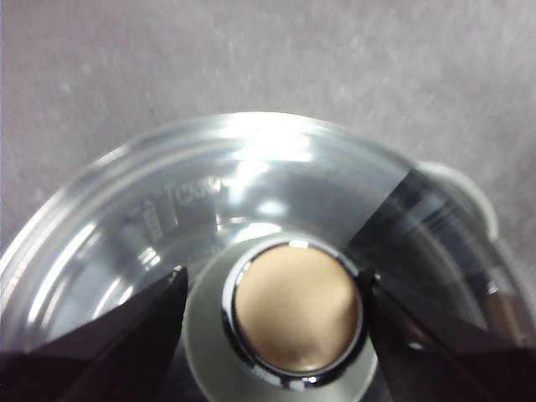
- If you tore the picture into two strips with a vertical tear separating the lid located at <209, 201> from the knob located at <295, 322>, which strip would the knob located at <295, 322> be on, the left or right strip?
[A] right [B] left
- [A]
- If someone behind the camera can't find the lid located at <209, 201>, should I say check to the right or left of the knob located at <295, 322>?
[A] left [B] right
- [A]
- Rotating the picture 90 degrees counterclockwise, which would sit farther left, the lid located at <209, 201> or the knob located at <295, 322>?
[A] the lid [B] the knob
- [A]
